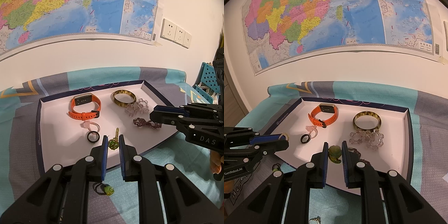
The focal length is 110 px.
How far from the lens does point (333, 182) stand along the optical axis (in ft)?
0.443

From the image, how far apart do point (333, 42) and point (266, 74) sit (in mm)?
457

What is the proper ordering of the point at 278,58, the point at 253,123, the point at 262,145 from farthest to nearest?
the point at 278,58 > the point at 253,123 > the point at 262,145

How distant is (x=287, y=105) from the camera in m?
0.355

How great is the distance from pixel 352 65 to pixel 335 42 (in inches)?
3.37

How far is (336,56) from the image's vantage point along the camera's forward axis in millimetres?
284

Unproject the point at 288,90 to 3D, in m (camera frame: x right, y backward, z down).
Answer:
(-0.218, -0.441, -0.099)

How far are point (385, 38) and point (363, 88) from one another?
0.158 metres

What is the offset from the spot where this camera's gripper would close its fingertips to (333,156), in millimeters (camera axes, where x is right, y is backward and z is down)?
(-2, 13, 5)

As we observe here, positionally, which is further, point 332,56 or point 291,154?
point 332,56

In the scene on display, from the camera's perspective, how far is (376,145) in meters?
0.171

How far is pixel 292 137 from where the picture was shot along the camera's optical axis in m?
0.225

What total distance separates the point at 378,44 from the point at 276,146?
0.305 m

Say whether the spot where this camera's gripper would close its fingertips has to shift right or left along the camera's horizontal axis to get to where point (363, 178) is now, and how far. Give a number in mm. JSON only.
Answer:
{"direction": "right", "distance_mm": 21}

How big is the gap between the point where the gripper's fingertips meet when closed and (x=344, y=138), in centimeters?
7.7

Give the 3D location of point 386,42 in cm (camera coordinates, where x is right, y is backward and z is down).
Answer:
(12.5, -19.9, -17.6)

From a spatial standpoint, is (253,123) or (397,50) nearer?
(397,50)

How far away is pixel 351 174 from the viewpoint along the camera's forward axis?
69mm

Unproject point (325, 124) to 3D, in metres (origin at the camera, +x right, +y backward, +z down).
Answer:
(-0.023, -0.228, 0.026)

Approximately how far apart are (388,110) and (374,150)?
100mm

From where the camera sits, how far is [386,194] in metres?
0.053

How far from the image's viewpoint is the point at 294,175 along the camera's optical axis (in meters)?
0.063

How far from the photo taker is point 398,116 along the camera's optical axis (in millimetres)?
210

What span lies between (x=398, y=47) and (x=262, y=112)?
51.7 centimetres

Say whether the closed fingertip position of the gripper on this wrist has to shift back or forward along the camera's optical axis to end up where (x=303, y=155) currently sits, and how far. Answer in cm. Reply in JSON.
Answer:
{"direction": "forward", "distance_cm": 5.7}

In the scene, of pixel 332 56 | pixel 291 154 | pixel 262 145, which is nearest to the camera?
pixel 262 145

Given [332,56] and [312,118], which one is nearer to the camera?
[312,118]
